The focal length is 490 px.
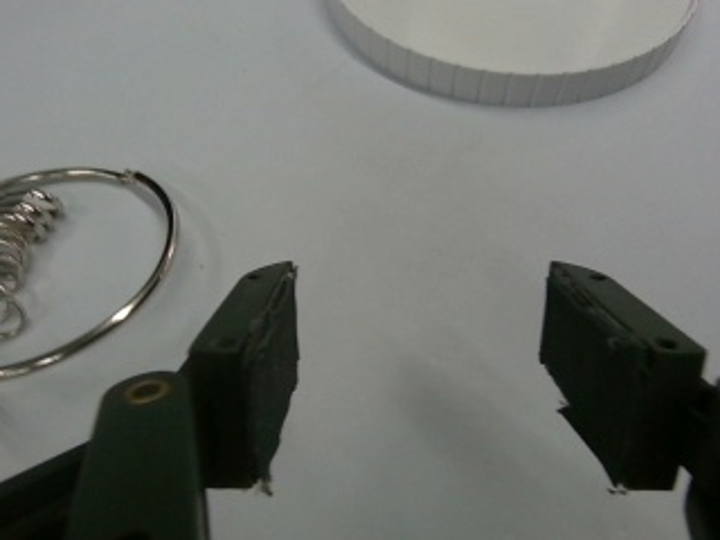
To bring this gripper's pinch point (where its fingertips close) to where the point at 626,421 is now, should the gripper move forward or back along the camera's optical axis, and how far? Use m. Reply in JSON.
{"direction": "back", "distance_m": 0.041}

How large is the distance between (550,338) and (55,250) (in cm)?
16.0

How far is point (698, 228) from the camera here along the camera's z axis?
0.165 meters

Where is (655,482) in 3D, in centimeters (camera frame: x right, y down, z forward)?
(4.5, 3.2, 7.1)

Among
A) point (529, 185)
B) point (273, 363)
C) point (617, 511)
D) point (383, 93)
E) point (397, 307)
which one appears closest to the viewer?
point (273, 363)

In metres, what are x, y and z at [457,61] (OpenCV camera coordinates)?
(0.038, -0.081, 0.188)

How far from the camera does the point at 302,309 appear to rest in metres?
0.156

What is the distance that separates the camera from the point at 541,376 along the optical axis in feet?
0.469

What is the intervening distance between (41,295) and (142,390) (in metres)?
0.119

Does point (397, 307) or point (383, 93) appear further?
point (383, 93)

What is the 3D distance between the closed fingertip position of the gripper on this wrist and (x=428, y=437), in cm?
4.8

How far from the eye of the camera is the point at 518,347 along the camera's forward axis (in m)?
0.148

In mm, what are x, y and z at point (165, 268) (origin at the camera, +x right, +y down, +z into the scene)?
(-58, 0, 147)

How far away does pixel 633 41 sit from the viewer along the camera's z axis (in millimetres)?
193

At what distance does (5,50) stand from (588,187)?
25.3 cm

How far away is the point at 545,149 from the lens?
0.184m

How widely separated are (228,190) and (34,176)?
0.232ft

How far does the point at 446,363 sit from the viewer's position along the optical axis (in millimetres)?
146

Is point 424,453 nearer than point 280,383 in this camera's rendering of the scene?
No

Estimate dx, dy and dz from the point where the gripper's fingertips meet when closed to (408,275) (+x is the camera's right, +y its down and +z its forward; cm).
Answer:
(0.3, -0.5, 4.9)

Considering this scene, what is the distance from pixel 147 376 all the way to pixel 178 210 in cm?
11.8

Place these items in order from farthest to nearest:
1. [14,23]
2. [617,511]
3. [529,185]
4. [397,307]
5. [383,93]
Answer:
[14,23] > [383,93] > [529,185] > [397,307] > [617,511]

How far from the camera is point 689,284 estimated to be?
15.5 cm

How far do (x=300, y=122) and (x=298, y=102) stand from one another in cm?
1.1

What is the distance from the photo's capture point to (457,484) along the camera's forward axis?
0.427 ft

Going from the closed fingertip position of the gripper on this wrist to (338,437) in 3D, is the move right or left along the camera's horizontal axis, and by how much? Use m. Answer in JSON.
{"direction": "left", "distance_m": 0.019}

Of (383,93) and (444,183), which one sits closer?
(444,183)
